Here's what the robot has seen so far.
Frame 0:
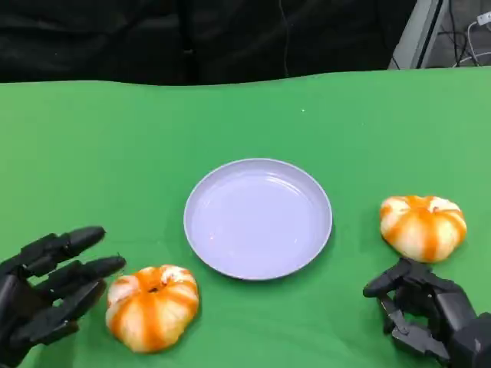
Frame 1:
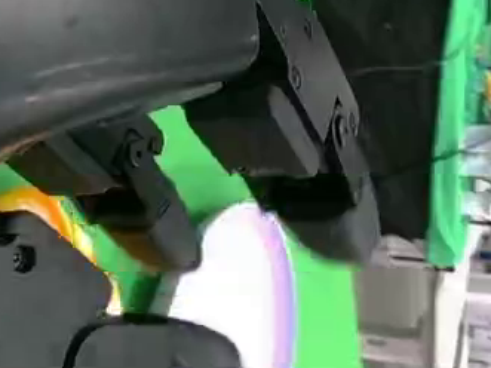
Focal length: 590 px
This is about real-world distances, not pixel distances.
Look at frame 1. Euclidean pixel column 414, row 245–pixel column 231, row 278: 85.7 cm
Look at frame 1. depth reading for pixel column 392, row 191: 111.6 cm
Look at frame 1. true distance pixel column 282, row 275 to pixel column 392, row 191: 72.8 cm
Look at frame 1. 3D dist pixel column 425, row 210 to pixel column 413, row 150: 13.1 cm
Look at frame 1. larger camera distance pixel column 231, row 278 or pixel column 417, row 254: pixel column 417, row 254
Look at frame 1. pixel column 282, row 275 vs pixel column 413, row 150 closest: pixel column 282, row 275
